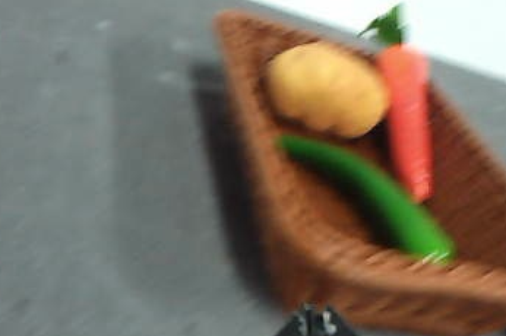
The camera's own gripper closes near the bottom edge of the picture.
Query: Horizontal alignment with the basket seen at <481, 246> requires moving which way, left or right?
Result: right
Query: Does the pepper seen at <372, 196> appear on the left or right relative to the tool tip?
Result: right
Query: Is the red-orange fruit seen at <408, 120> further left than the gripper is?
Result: no
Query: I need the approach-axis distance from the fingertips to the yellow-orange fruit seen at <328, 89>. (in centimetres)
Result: 34.7 centimetres
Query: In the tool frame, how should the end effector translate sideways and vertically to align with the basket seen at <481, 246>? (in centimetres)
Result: 10.6 centimetres to the right; 10.8 centimetres down
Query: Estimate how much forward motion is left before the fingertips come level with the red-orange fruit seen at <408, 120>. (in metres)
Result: 0.362 metres
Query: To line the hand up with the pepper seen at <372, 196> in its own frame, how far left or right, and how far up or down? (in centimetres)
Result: 3.4 centimetres to the right; 7.2 centimetres down
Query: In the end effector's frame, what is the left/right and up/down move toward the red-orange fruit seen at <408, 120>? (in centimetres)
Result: 6.8 centimetres to the right; 4.8 centimetres down
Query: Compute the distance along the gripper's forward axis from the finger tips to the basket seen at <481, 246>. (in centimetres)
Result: 27.2 centimetres
